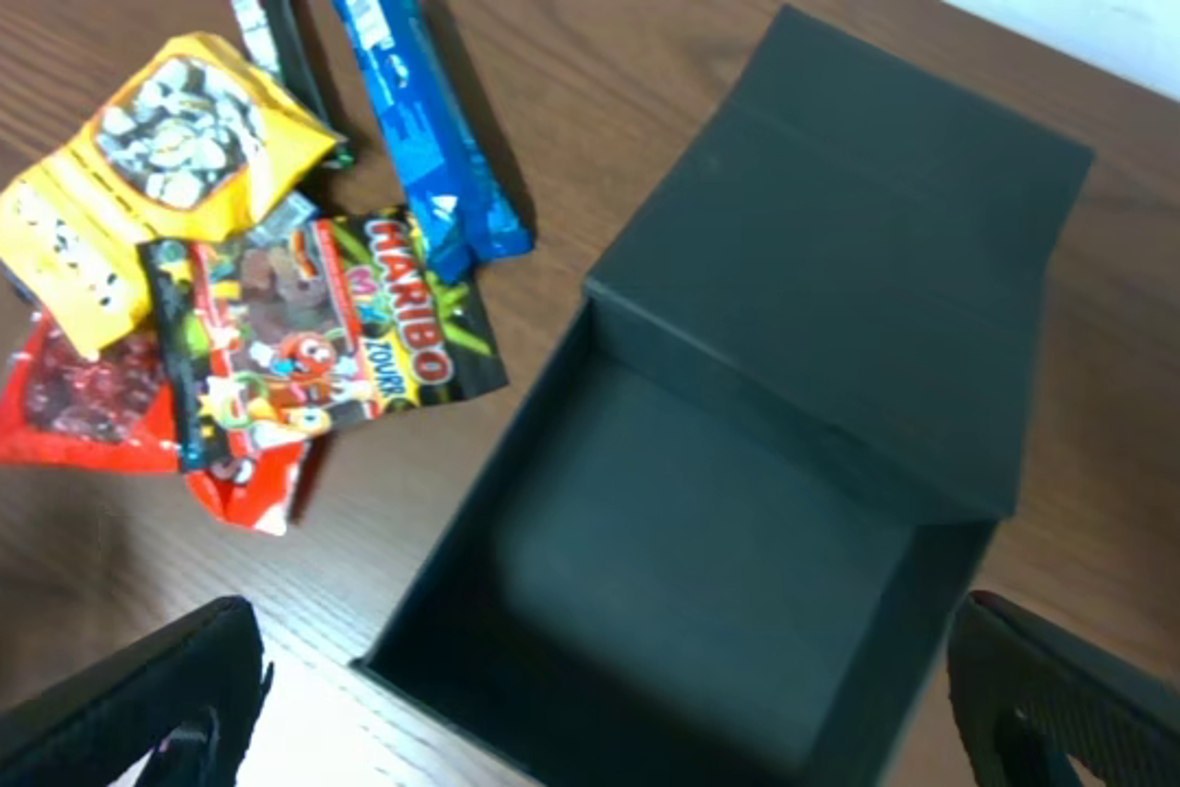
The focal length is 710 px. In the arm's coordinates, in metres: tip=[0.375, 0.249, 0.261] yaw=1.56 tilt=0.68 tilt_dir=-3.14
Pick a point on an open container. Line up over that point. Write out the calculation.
Open container: pixel (665, 591)
Where the gripper would land: (603, 594)
Gap right in the picture ≈ 0.031 m
Gap up in the picture ≈ 0.001 m
Picture right, in the arm's axes = (cos(yaw), sin(yaw)) = (cos(1.56), sin(1.56)) = (0.011, 1.000)
Picture up, in the arm's axes = (-sin(yaw), cos(yaw)) = (-1.000, 0.011)
Move = gap right × picture right + gap up × picture up = 0.031 × (0.011, 1.000) + 0.001 × (-1.000, 0.011) = (-0.001, 0.031) m
New position = tip + move = (0.375, 0.249) + (-0.001, 0.031) = (0.374, 0.280) m
Distance to move = √((-0.001)² + 0.031²) = 0.031 m
Already lined up (within 0.02 m)? 0.031 ≥ 0.02, so no
